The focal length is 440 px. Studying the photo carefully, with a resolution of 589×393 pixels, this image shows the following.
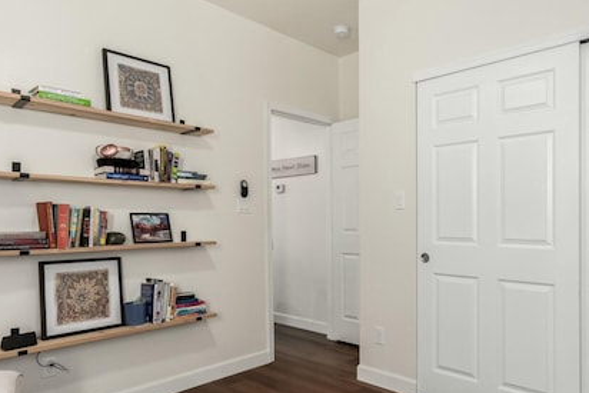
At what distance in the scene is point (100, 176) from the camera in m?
2.70

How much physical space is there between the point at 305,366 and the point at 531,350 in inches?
69.7

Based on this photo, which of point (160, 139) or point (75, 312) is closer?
point (75, 312)

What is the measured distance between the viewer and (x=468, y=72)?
8.50 feet

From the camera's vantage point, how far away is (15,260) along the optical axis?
247 cm

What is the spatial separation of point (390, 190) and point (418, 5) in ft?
4.06

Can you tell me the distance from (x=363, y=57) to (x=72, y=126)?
1.96 meters

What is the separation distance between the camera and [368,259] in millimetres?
3120

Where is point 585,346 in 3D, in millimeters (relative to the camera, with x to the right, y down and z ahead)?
(1470, 758, 2078)

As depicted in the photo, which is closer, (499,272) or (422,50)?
(499,272)

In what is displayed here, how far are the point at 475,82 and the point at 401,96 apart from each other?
21.2 inches

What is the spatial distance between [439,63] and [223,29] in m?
1.66

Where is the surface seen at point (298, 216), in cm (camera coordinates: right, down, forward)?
(5, 22, 479)

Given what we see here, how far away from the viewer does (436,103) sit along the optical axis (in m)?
2.75

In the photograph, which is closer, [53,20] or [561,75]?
[561,75]

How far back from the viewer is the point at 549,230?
2.22m

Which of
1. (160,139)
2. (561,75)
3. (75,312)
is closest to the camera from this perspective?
(561,75)

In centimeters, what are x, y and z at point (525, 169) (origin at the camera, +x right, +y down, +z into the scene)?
(127, -15, 232)

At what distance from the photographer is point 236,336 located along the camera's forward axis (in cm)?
340

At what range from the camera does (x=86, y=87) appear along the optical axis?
2.79 metres

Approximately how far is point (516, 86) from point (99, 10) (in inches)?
99.0

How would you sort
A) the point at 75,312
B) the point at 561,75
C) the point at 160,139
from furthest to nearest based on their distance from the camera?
the point at 160,139, the point at 75,312, the point at 561,75

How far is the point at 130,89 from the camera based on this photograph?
291cm
